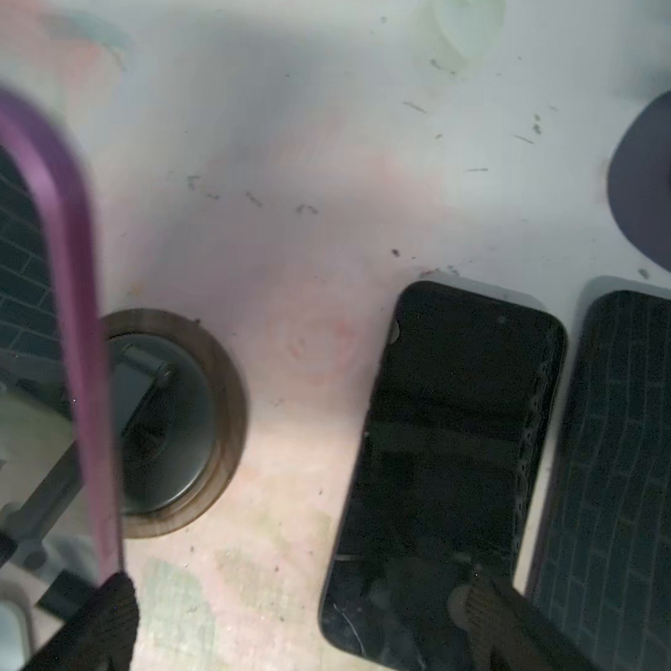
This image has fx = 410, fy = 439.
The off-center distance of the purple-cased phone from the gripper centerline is 0.035 m left.
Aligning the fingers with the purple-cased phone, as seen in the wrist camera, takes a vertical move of 0.088 m up.
